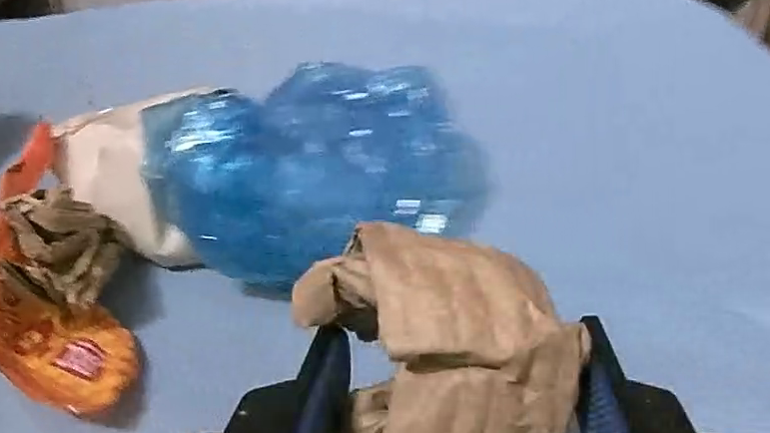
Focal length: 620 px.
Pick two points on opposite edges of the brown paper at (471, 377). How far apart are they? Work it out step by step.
Physical size ≈ 4.3 cm
Edges: (354, 404), (587, 351)
Apparent size = √((587 − 354)² + (404 − 351)²) = 239 px
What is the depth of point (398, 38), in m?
0.331
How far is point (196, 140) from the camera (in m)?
0.183
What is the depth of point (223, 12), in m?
0.358
